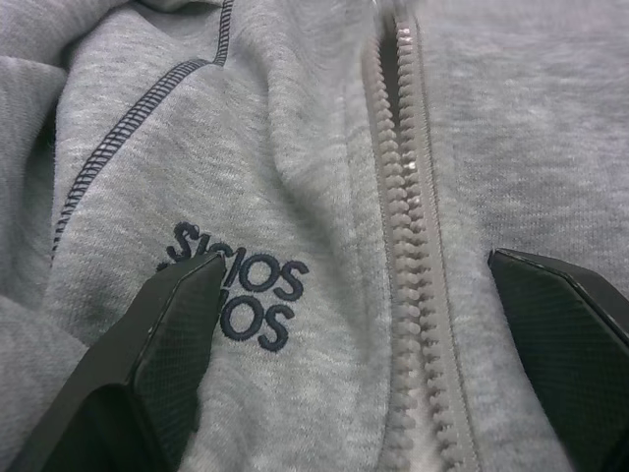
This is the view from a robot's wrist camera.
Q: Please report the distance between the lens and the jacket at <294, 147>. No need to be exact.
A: about 5 in
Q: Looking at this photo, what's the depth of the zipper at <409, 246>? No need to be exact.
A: about 4 in
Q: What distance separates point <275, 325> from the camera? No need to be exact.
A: about 4 in
